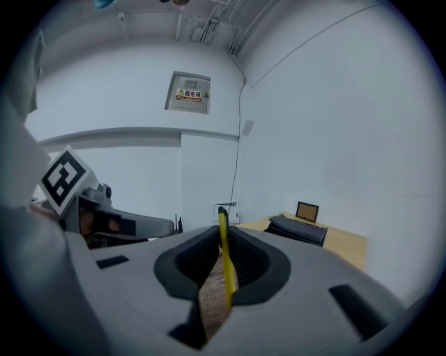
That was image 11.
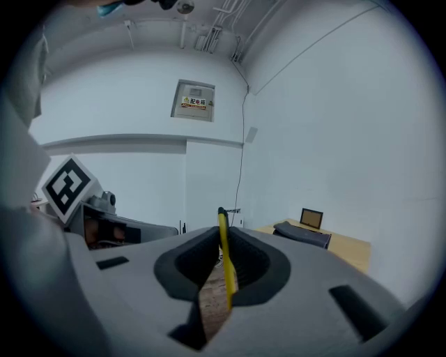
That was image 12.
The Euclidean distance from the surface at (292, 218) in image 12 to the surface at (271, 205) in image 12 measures 24.5 cm.
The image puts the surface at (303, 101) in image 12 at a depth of 59.1 cm.
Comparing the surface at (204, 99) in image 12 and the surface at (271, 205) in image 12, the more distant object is the surface at (204, 99) in image 12.
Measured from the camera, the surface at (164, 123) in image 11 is 86.8 cm away.
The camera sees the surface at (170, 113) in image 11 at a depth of 88.3 cm.
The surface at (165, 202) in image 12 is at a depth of 101.9 cm.
